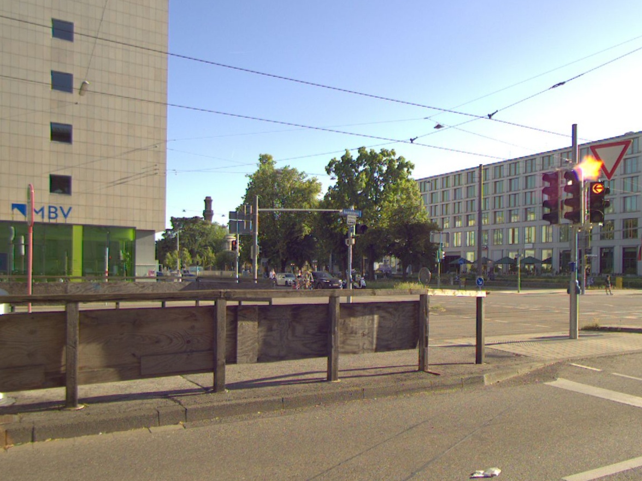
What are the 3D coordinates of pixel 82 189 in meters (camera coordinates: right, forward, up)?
(-16.15, 36.90, 3.32)

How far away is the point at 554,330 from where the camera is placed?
12.3 meters

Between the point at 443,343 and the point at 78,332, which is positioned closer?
the point at 78,332

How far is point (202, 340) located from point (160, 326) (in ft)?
1.53

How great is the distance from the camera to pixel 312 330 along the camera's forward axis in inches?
251

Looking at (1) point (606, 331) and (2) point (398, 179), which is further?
(2) point (398, 179)

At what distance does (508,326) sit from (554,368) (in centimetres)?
619

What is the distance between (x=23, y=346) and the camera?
489 cm

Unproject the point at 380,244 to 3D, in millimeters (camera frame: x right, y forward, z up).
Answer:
(6811, 62136, -521)

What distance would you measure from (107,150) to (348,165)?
108 feet

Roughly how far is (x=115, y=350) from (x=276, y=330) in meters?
1.77

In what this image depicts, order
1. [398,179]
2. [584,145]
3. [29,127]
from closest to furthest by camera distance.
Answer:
[584,145]
[29,127]
[398,179]

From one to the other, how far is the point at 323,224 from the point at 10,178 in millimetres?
41156

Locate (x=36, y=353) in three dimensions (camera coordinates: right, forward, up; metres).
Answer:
(-2.60, 4.92, -1.00)

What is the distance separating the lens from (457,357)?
27.0 ft

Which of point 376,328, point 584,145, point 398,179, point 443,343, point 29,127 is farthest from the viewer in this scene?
point 398,179

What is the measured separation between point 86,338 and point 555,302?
71.1ft

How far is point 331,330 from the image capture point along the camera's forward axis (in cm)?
639

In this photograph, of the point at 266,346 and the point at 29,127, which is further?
the point at 29,127

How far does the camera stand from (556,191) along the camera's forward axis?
37.0ft

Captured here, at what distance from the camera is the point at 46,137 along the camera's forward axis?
36007 mm

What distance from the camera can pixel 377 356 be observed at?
8067 millimetres

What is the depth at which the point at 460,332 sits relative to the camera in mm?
12241
